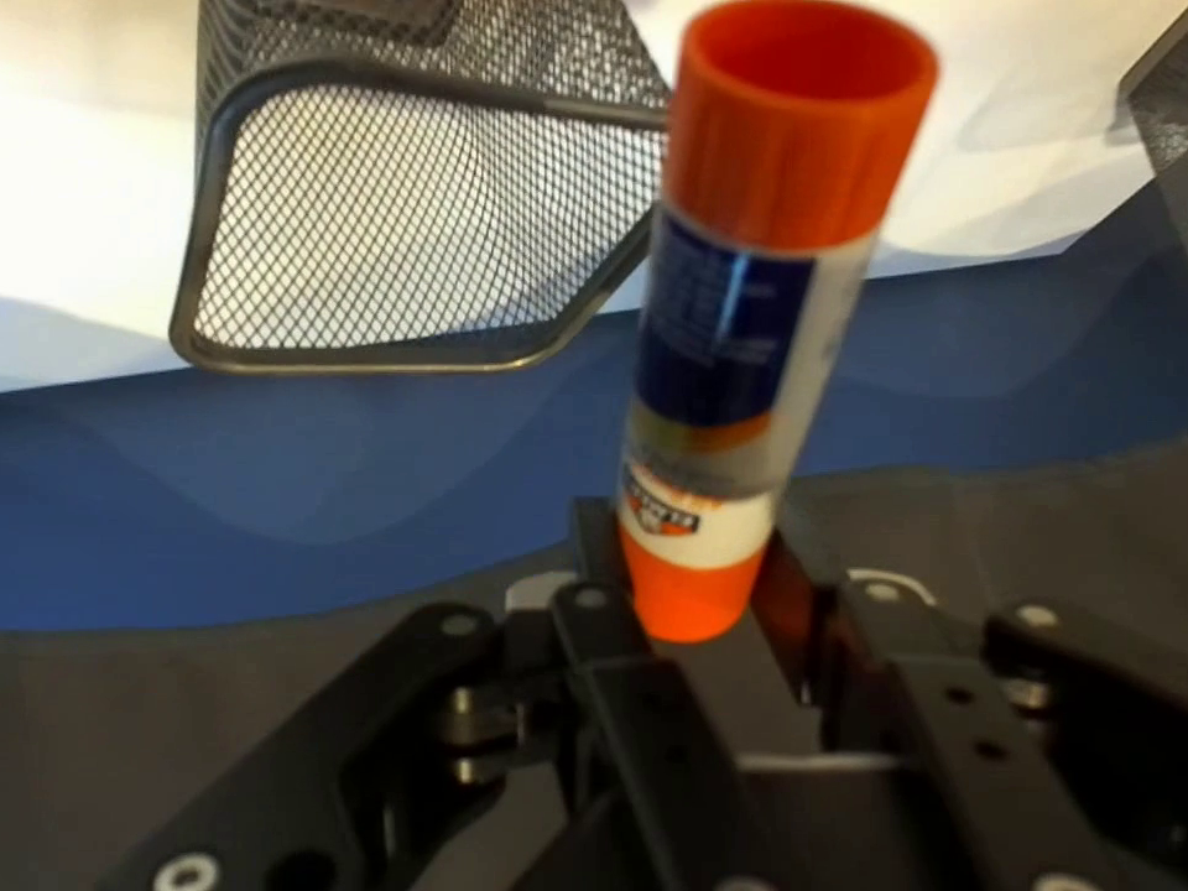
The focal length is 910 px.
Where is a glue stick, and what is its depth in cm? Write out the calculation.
Position in the image: (807, 76)
Endpoints: (648, 283), (837, 351)
Apparent size = sqrt((837 - 648)^2 + (351 - 283)^2) = 201 px
Physical size ≈ 2.5 cm
Distance = focal length * physical size / apparent size = 910 * 2.5 / 201 = 11.3 cm
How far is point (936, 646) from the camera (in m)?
0.110
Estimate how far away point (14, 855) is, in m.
0.261
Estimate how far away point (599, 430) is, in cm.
46.5
